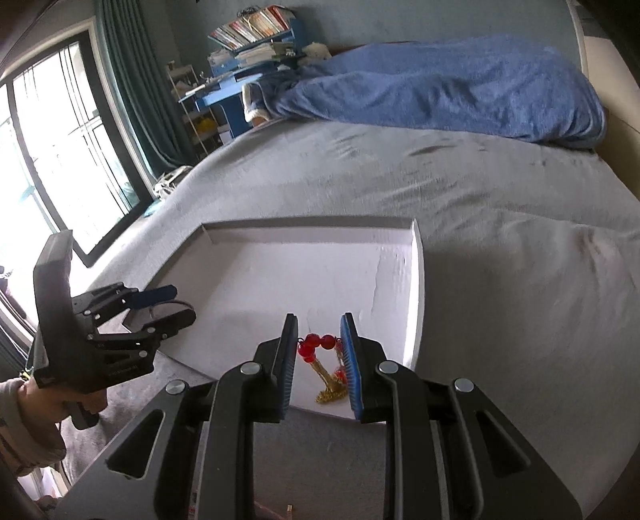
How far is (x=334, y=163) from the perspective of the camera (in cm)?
47.3

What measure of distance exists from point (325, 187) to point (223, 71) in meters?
1.757

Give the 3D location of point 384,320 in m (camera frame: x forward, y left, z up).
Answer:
(0.196, -0.056, -0.048)

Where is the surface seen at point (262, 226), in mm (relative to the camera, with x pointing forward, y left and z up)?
(301, 68, 45)

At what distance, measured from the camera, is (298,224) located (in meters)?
0.280

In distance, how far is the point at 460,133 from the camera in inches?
21.13

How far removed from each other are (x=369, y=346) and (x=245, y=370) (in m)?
0.046

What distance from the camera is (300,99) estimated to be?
796 mm

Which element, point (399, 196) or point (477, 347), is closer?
point (477, 347)

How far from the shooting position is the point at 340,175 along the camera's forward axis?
0.422 meters

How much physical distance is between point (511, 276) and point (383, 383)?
214 mm

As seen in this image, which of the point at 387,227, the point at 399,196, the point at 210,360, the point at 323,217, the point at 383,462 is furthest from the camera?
the point at 399,196

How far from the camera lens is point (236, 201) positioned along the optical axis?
1.466ft

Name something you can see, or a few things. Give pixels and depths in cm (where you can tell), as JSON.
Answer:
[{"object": "blue duvet", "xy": [439, 84], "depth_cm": 56.1}, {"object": "window", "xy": [60, 139]}]

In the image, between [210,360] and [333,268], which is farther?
[333,268]

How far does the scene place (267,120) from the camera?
873 millimetres

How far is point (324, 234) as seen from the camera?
0.276 m

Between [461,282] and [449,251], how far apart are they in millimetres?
45
